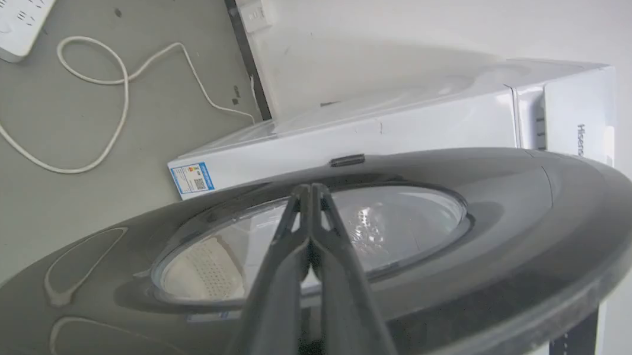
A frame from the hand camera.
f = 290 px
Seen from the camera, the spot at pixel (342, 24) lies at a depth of 990 millimeters.
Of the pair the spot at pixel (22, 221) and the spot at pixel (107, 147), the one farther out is the spot at pixel (107, 147).
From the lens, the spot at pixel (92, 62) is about 577 millimeters away.
